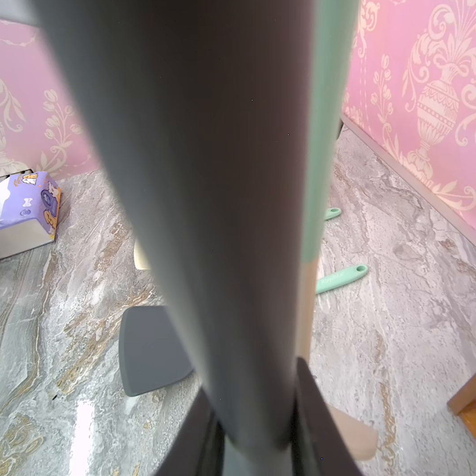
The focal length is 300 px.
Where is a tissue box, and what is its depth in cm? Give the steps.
Pixel: (27, 194)
Opposite edges: (3, 181), (26, 250)
Apparent size = sqrt((26 - 3)^2 + (250 - 181)^2) = 73 px
True size: about 12.0 cm
Distance = focal length * true size / apparent size = 300 * 12.0 / 73 = 49.3 cm
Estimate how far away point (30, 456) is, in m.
0.302
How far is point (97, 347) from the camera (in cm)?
37.3
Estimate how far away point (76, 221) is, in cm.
53.6
